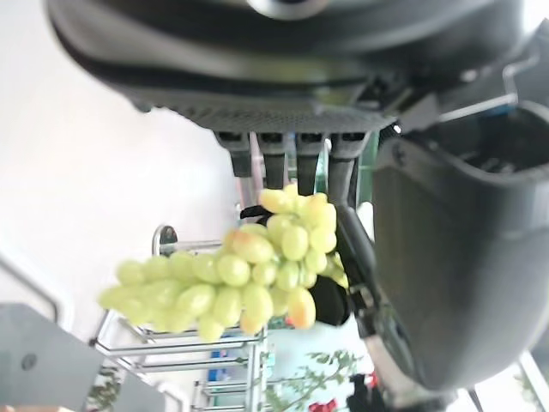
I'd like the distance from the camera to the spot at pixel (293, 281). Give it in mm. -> I'd estimate 156 mm.
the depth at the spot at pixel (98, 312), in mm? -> Roughly 1047 mm from the viewpoint.
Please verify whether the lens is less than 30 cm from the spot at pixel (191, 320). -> yes
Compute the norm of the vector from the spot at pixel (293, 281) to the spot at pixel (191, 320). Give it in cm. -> Straight line: 6.2 cm.
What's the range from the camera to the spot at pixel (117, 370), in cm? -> Roughly 58.5 cm from the viewpoint.
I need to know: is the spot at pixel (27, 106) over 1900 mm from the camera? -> no
